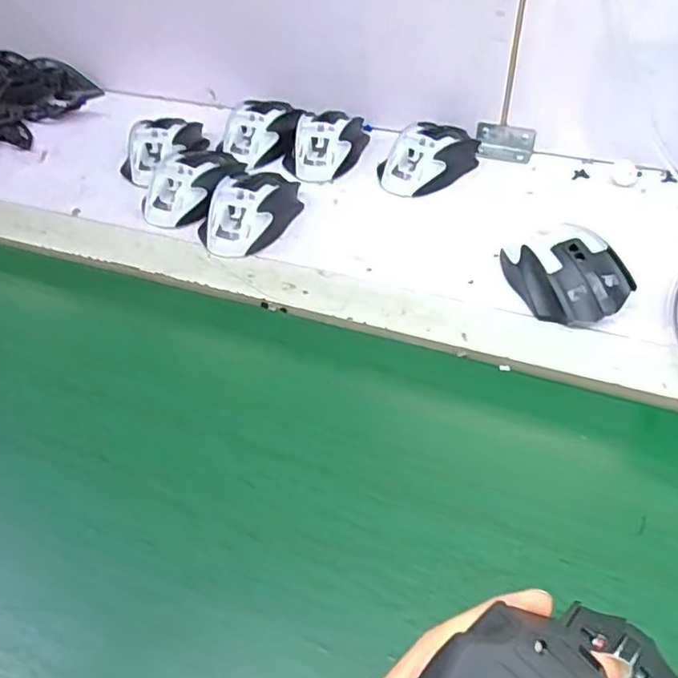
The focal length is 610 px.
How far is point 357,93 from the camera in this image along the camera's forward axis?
2.143ft

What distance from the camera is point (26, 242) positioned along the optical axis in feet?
1.79

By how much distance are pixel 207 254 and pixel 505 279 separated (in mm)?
257

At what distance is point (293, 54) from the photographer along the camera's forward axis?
652mm

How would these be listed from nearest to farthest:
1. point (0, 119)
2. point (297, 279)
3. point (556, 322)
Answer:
point (556, 322), point (297, 279), point (0, 119)

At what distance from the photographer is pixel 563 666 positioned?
200 mm

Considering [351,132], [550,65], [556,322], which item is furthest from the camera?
[351,132]

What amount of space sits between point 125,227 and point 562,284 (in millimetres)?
394

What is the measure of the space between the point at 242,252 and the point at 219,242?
0.02 metres

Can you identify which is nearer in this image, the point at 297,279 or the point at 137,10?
the point at 297,279

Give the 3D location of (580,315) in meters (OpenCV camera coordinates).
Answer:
(0.176, -0.017, 0.445)

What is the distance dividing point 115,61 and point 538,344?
0.62 meters

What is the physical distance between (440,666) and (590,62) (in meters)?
0.55

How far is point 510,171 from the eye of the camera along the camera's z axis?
2.014ft

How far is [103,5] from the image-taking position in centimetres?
71.8

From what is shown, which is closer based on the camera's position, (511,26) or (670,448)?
(670,448)

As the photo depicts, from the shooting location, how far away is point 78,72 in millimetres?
776

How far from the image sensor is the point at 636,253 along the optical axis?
0.51 meters

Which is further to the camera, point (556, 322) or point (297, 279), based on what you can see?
point (297, 279)

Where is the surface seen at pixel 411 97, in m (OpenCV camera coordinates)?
(0.075, -0.249, 0.637)

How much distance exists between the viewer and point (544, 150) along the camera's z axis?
0.63 m

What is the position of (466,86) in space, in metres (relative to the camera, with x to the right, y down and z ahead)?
(0.127, -0.251, 0.616)

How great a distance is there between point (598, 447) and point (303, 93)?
0.49 meters
